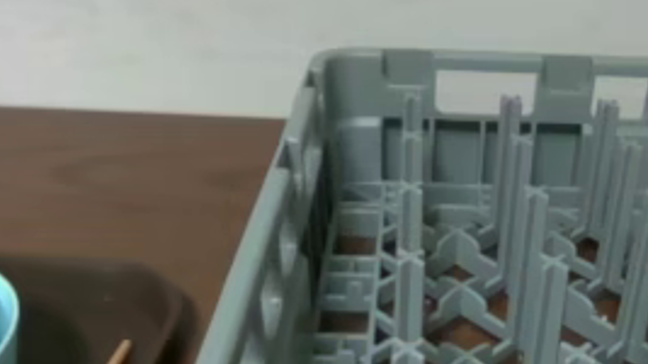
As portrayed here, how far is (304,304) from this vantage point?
34.3cm

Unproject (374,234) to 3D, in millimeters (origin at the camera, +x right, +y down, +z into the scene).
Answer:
(30, 30, 456)

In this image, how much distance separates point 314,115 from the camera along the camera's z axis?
1.362 feet

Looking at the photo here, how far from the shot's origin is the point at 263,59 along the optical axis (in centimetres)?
61.0

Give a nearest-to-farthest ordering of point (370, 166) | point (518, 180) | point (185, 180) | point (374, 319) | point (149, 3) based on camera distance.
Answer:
1. point (374, 319)
2. point (518, 180)
3. point (370, 166)
4. point (185, 180)
5. point (149, 3)

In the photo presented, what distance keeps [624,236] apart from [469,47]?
221 millimetres

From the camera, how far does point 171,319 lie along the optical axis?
1.318ft

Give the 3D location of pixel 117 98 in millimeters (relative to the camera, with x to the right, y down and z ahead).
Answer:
(-155, -64, 644)

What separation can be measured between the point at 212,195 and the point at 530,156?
0.209m

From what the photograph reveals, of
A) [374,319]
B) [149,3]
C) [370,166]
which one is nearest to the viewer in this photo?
[374,319]

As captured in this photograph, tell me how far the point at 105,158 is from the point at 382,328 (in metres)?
0.285

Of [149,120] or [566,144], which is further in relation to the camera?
[149,120]

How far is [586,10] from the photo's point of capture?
0.556 metres

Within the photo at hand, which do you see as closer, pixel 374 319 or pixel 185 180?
pixel 374 319

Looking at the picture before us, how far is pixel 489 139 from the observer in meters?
0.482

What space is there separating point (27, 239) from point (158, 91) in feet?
0.617

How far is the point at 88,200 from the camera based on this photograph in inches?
20.65

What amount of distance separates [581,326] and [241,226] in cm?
21.5

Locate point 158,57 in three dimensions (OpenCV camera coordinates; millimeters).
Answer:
(-120, -93, 622)

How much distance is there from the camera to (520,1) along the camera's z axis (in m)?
0.559

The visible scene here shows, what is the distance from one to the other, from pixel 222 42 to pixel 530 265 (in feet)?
1.138

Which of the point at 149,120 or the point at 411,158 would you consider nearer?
the point at 411,158

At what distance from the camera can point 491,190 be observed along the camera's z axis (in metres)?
0.478
